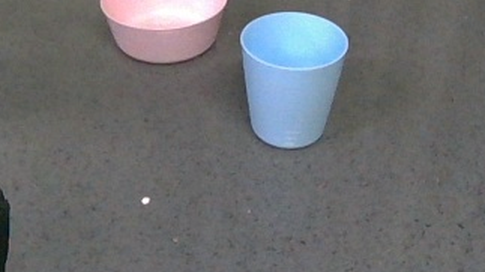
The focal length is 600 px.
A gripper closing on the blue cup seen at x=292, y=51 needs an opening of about 6.6 cm.
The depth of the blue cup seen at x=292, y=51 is 47.3 cm.
